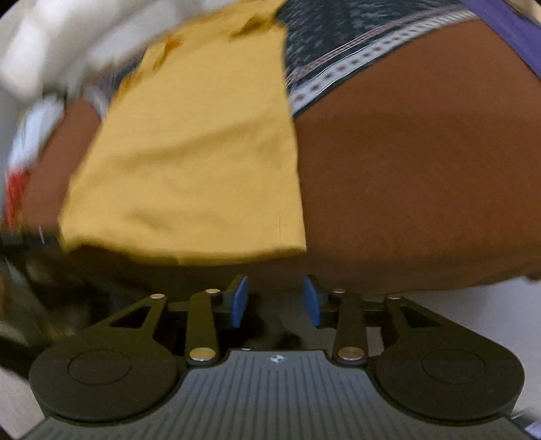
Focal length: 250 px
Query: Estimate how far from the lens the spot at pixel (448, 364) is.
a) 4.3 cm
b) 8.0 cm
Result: a)
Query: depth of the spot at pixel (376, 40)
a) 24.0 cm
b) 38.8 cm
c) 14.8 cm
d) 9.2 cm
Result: a)
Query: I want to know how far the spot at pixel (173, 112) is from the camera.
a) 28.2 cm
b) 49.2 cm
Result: a)
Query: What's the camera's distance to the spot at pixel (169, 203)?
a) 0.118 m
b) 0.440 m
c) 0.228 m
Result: c)
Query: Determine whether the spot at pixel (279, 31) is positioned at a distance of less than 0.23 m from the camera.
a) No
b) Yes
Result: a)
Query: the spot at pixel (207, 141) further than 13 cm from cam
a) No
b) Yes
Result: b)
